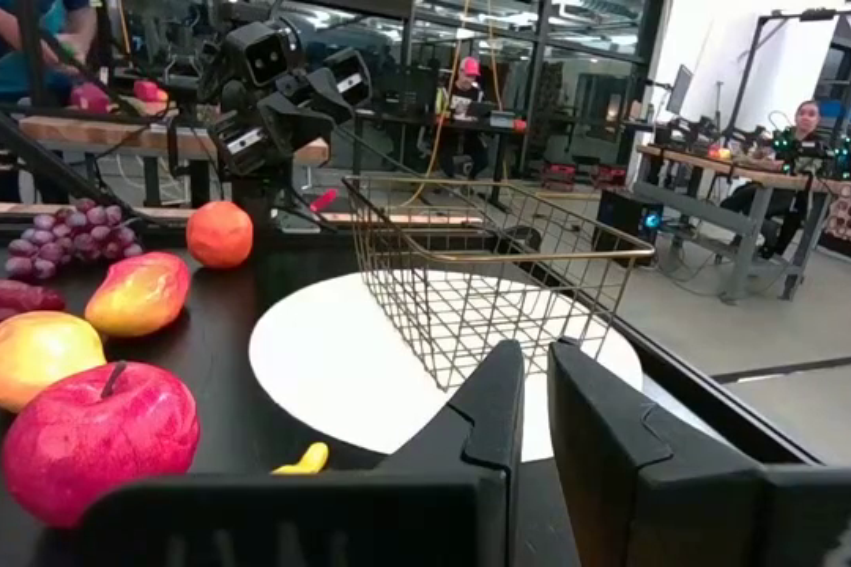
Q: Looking at the image, does the red apple at (101, 433) sit to the right of the end effector?
Options: No | Yes
A: No
Q: From the wrist camera, does the red-and-yellow oval mango at (137, 301) show up left or right of the gripper?
Options: right | left
A: left
Q: Give me the range from the camera to the red apple at (101, 433).
Options: 36.0 cm | 24.3 cm | 11.1 cm | 16.4 cm
A: 24.3 cm
Q: How far is the red-and-yellow oval mango at (137, 301) beyond where the jaws currently end, along the gripper axis?
Options: 6.6 cm | 28.3 cm | 13.7 cm | 3.2 cm
A: 28.3 cm
